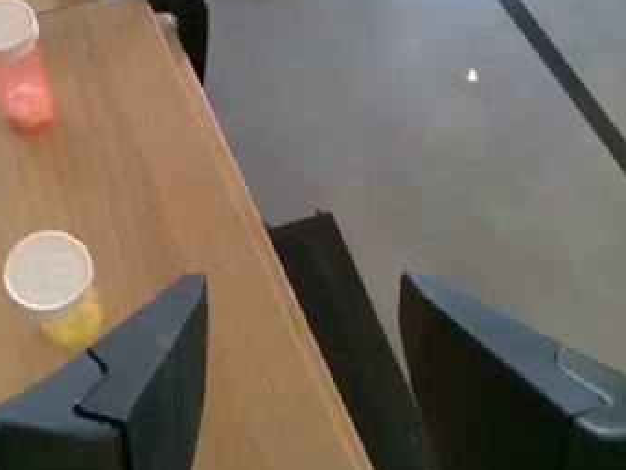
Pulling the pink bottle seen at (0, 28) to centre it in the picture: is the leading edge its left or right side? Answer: Right.
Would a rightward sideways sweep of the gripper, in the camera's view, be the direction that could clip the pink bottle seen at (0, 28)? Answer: No.
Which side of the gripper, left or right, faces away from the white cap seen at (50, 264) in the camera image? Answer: Right.
